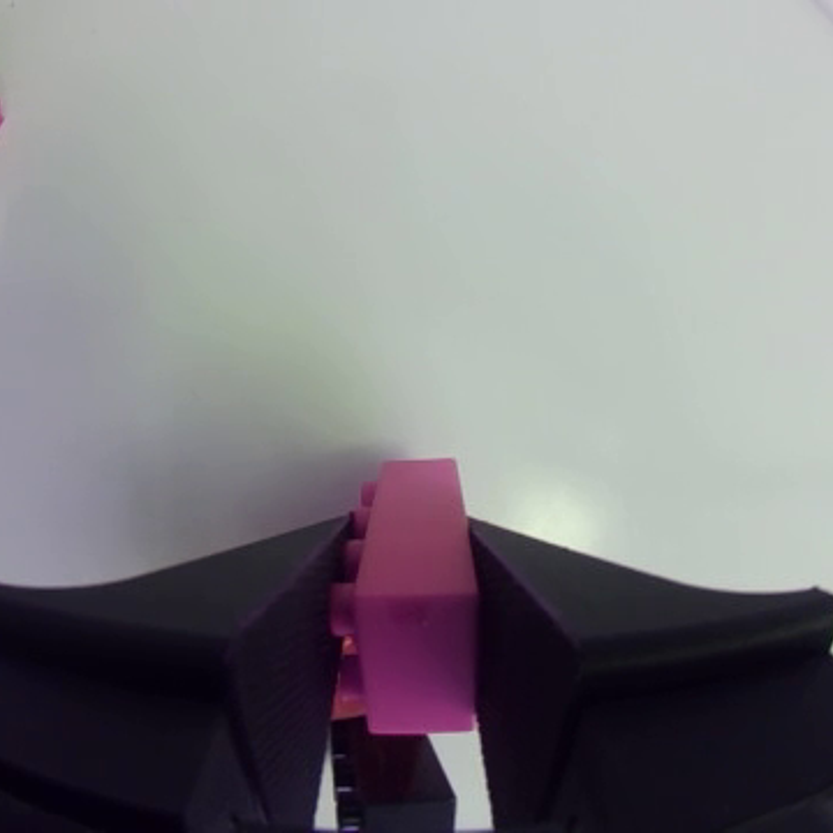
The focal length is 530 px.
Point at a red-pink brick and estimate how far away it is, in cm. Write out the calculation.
Position in the image: (415, 577)
Edges: (352, 596), (475, 596)
Size in pixels = 475 - 352 = 123 px
Physical size ≈ 2.2 cm
Distance from the camera = focal length * physical size / size in pixels = 530 * 2.2 / 123 = 9.5 cm
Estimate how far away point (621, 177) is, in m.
0.179
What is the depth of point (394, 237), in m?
0.159
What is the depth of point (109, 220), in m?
0.143
